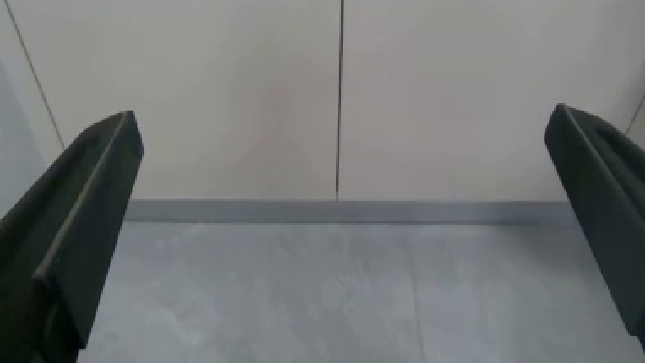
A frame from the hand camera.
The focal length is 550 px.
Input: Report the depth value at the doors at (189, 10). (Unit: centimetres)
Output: Maybe 65.3 cm.
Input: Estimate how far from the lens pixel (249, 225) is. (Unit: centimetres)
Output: 104.6 cm.
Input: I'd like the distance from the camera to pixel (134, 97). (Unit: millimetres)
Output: Roughly 751 mm.
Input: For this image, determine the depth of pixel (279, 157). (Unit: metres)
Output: That's 0.837 m.
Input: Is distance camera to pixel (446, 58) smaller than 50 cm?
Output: No
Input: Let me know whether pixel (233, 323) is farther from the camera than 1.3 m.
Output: No
